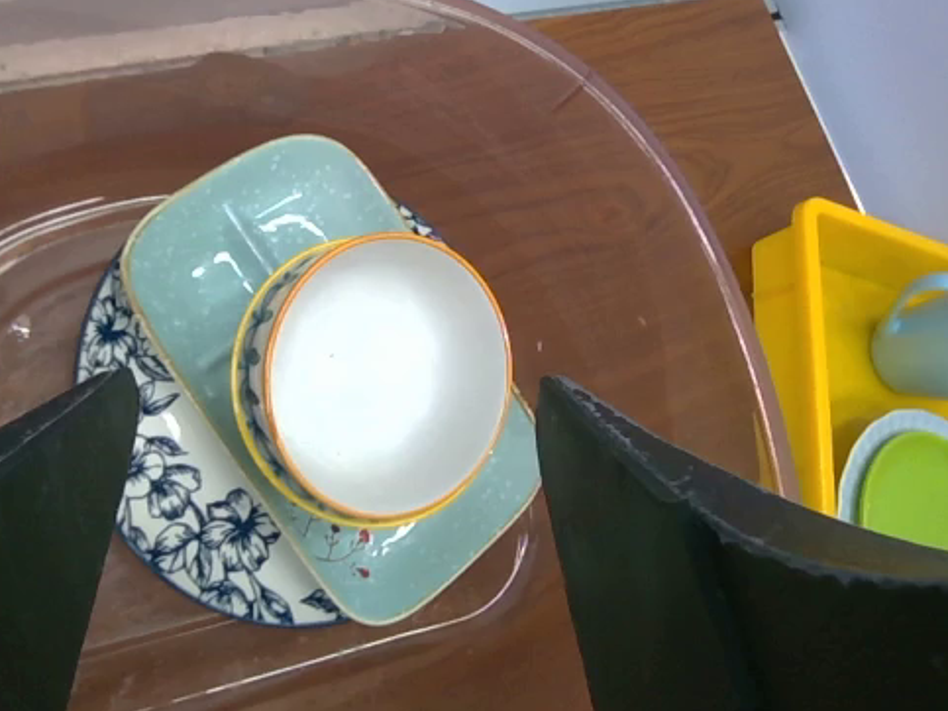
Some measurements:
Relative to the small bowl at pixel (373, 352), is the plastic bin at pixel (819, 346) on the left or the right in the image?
right
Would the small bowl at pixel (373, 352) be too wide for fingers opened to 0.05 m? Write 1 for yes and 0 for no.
1
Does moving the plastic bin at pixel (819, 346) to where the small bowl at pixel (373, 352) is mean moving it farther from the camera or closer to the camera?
closer
